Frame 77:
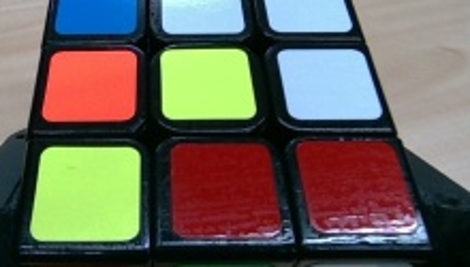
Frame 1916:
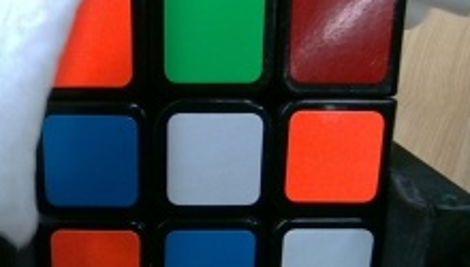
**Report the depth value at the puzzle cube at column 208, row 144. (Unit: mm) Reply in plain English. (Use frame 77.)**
The distance from the camera to the puzzle cube at column 208, row 144 is 76 millimeters.

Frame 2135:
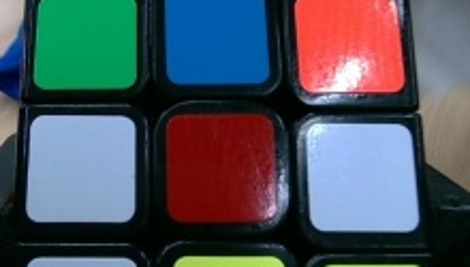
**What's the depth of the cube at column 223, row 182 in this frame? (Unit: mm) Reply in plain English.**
The range from the camera to the cube at column 223, row 182 is 72 millimeters.

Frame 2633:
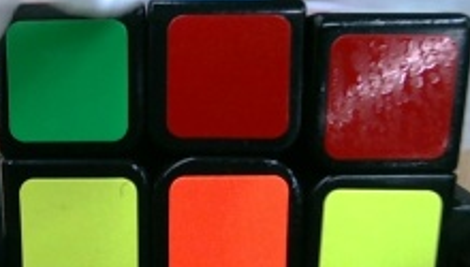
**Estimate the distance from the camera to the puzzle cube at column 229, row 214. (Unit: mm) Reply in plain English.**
The puzzle cube at column 229, row 214 has a depth from the camera of 68 millimeters.

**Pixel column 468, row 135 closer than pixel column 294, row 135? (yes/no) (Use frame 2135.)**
No

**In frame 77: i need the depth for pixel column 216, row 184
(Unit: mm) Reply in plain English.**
The picture puts pixel column 216, row 184 at a depth of 72 millimeters.

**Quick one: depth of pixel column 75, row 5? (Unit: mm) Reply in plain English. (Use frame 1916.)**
The distance from the camera to pixel column 75, row 5 is 74 millimeters.

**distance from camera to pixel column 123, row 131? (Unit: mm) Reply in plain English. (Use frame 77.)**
Seen from the camera, pixel column 123, row 131 lies at a depth of 75 millimeters.

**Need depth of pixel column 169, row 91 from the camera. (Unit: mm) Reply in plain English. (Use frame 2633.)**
The distance between the lens and pixel column 169, row 91 is 66 millimeters.

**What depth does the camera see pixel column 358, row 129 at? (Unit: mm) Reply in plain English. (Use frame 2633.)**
The camera is separated from pixel column 358, row 129 by 71 millimeters.

